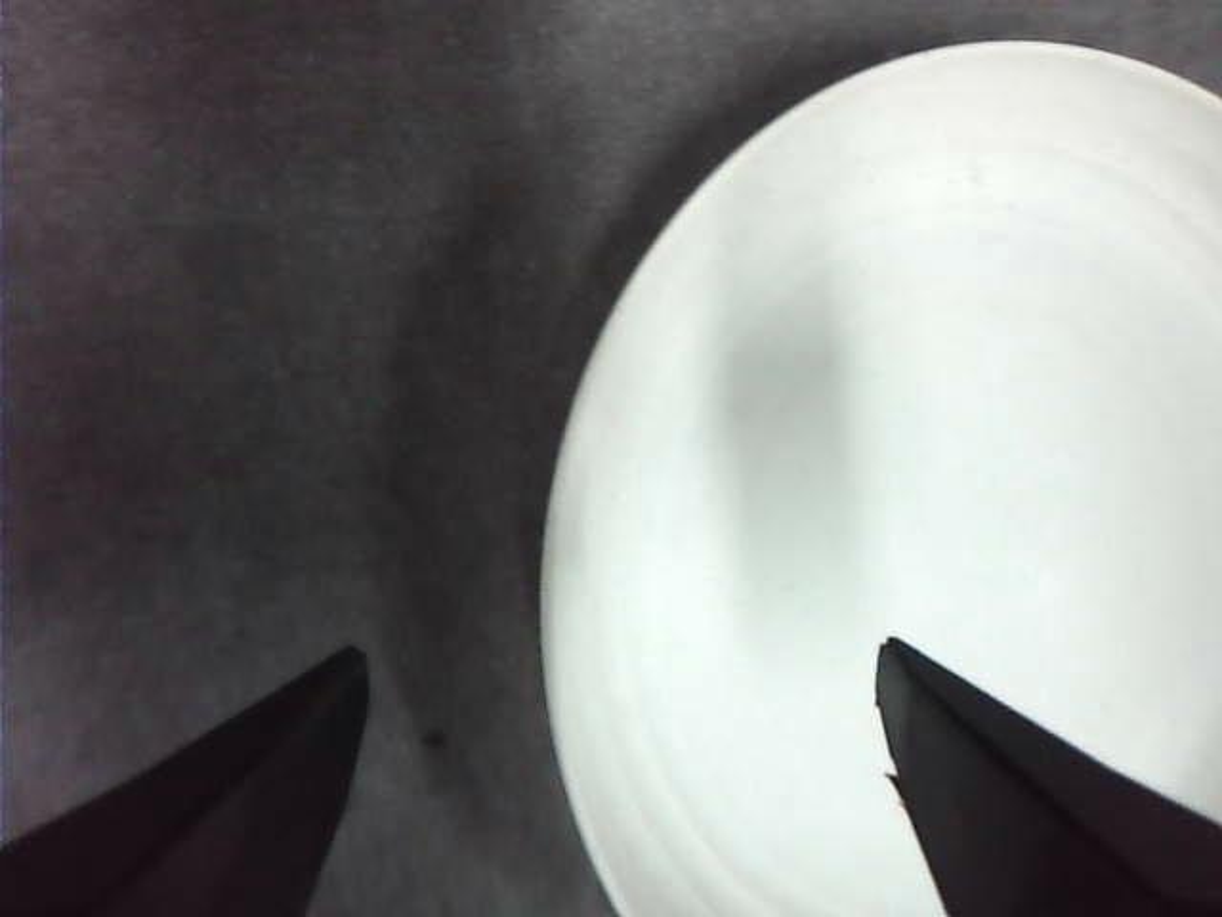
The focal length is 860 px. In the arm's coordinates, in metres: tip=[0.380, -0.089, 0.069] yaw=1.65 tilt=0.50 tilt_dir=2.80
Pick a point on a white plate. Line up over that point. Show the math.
White plate: pixel (902, 390)
Going straight down, the gripper lands at: (597, 646)
Error right in the image ≈ 0.068 m
Error up in the image ≈ 0.049 m
Image right, in the arm's axes = (cos(yaw), sin(yaw)) = (cos(1.65), sin(1.65)) = (-0.079, 0.997)
Image up, in the arm's axes = (-sin(yaw), cos(yaw)) = (-0.997, -0.079)
Move = error right · image right + error up · image up = 0.068 · (-0.079, 0.997) + 0.049 · (-0.997, -0.079) = (-0.054, 0.064) m
Target = tip + move = (0.380, -0.089) + (-0.054, 0.064) = (0.326, -0.025) m
Length of the move = √((-0.054)² + 0.064²) = 0.084 m
Lined up to begin with (within 0.02 m)? 0.084 ≥ 0.02, so no
